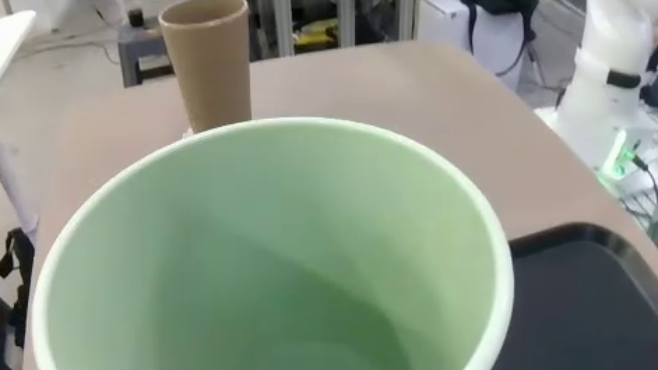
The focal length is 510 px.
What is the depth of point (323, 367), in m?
0.16
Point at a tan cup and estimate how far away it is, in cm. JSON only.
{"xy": [208, 59], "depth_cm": 45.6}
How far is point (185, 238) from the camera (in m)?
0.13
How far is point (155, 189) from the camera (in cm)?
11.8
